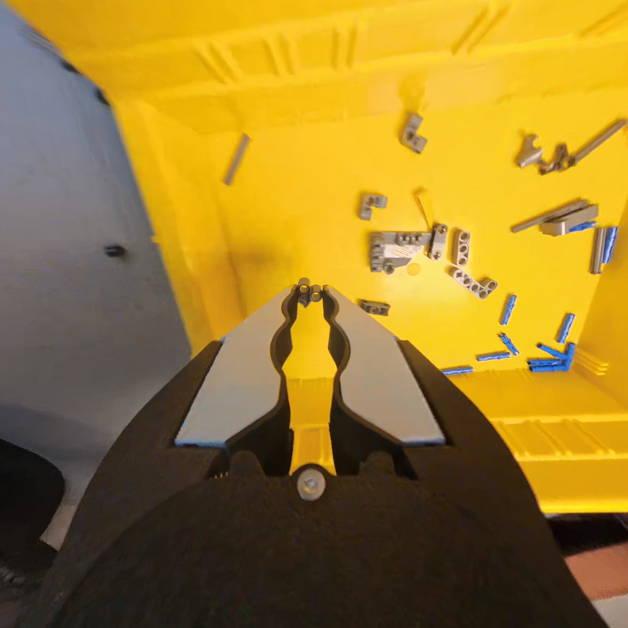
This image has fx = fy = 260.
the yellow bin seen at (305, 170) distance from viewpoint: 0.165 m
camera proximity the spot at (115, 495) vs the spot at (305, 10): the spot at (115, 495)
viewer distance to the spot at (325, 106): 0.135 m
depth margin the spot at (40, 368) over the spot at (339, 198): 0.068 m
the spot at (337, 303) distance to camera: 0.117 m
